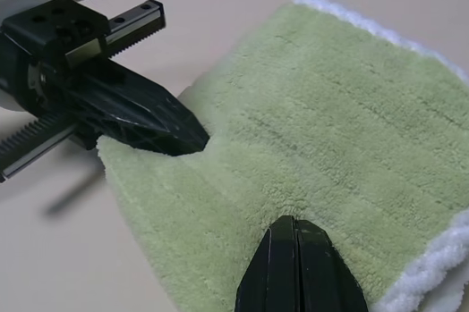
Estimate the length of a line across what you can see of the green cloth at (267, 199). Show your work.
Physical span ~ 12.5 cm
Edge pixels: (160, 278), (448, 68)
Span in pixels = sqrt((448 - 160)**2 + (278 - 68)**2) = 356 px
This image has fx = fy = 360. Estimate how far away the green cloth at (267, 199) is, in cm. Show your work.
Depth = focal length * physical span / span in pixels = 360 * 12.5 / 356 = 12.6 cm
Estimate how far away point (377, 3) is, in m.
0.323
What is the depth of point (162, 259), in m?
0.123
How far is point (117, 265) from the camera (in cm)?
15.2
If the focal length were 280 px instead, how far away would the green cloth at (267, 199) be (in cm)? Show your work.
Depth = focal length * physical span / span in pixels = 280 * 12.5 / 356 = 9.8 cm
